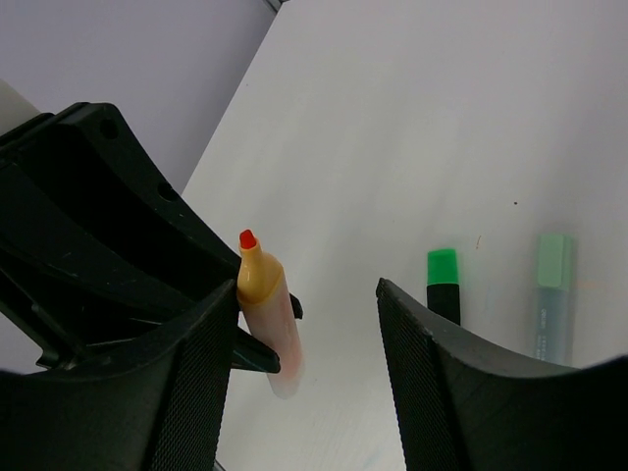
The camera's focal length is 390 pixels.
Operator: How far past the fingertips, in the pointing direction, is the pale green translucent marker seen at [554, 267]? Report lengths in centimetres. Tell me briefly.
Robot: 8.1 cm along the approach axis.
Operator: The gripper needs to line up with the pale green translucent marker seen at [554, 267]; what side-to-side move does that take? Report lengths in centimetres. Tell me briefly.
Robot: Estimate: 17.9 cm to the right.
